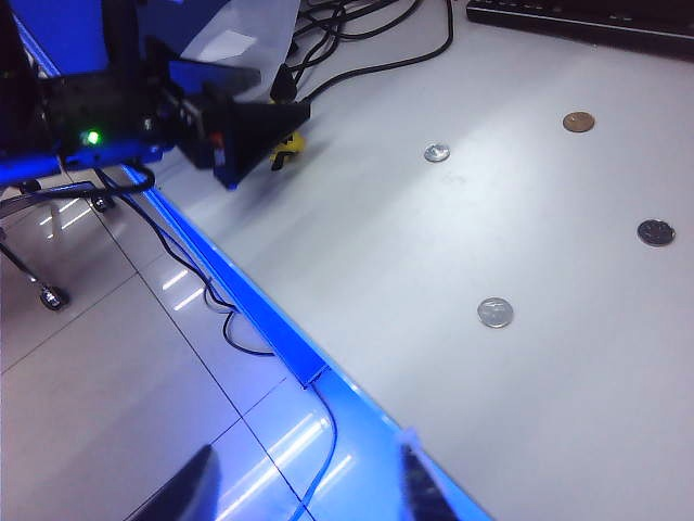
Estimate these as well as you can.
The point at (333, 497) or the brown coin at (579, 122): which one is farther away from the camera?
point at (333, 497)
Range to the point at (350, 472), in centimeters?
103.7
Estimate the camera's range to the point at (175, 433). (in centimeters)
118.1
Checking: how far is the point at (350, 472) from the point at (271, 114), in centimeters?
89.5
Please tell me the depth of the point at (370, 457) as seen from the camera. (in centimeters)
104.6
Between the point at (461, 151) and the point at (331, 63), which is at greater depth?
point at (331, 63)
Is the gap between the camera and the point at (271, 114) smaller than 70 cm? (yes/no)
Yes
